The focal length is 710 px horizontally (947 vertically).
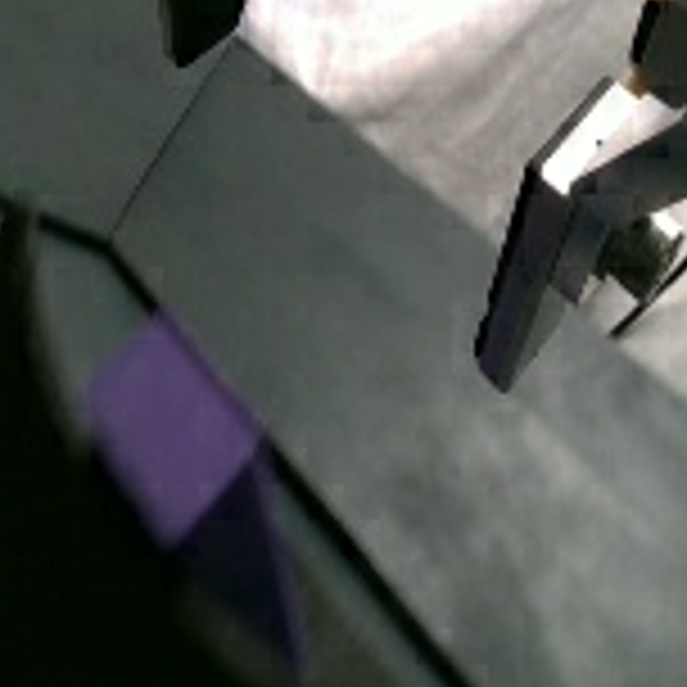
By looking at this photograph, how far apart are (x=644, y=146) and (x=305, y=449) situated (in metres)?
0.29

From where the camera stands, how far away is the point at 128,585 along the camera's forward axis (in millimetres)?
126

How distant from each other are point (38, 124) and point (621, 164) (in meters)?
0.39

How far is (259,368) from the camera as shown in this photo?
0.40 metres

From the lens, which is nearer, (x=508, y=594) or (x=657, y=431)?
(x=508, y=594)

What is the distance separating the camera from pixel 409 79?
608mm

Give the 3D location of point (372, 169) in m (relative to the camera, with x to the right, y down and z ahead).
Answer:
(0.020, -0.095, 0.512)

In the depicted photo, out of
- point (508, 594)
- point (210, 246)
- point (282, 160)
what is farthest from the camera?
point (282, 160)

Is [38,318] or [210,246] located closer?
[38,318]

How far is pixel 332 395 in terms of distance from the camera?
39.8 cm

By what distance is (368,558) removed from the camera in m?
0.35

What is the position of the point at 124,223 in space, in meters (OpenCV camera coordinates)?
(-0.146, -0.060, 0.461)

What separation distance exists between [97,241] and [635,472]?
1.102 ft

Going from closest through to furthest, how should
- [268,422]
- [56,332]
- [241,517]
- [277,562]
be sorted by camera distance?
[241,517] → [277,562] → [56,332] → [268,422]

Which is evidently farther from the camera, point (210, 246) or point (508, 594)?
point (210, 246)

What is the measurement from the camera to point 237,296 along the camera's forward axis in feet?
1.42

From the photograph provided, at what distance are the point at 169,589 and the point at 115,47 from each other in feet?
1.35

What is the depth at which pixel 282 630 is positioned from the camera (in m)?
0.17

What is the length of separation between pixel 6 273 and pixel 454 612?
249 millimetres

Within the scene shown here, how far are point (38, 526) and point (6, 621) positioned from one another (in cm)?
1.7

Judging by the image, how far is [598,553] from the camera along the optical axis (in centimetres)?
36.2

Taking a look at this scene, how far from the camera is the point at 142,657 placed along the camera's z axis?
0.405 feet

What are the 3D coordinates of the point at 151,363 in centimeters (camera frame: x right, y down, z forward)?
(-3.6, 0.3, 13.2)
